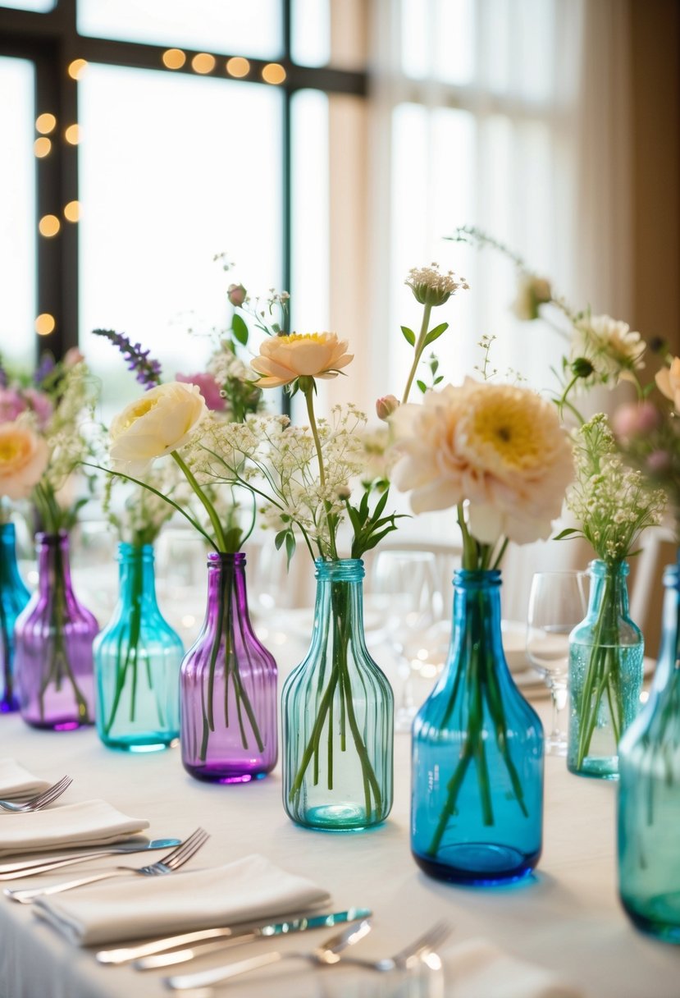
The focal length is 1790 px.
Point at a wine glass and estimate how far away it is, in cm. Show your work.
Location: (554, 638)
Edges: (553, 753), (556, 572)
Size in the image = sqrt((556 - 553)**2 + (753 - 572)**2) = 181 px
True size ~ 15.9 cm
Distance from the camera = focal length * true size / size in the image = 1790 * 15.9 / 181 = 157.2 cm
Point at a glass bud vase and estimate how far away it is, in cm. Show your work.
Location: (476, 756)
Edges: (476, 573), (476, 884)
Size in the image = 884 - 573 = 311 px
True size ~ 21.1 cm
Distance from the camera = focal length * true size / size in the image = 1790 * 21.1 / 311 = 121.4 cm
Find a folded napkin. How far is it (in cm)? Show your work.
Location: (179, 902)
Edges: (37, 914), (324, 890)
Size in the image = sqrt((324 - 37)**2 + (914 - 890)**2) = 288 px
True size ~ 18.6 cm
Distance from the camera = focal length * true size / size in the image = 1790 * 18.6 / 288 = 115.6 cm
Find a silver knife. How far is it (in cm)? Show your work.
Location: (230, 936)
Edges: (98, 958), (369, 913)
Size in the image = sqrt((369 - 98)**2 + (958 - 913)**2) = 275 px
True size ~ 17.3 cm
Distance from the camera = focal length * true size / size in the image = 1790 * 17.3 / 275 = 112.6 cm
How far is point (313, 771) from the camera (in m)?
1.348
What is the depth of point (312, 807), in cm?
135.6
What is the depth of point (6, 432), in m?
1.712
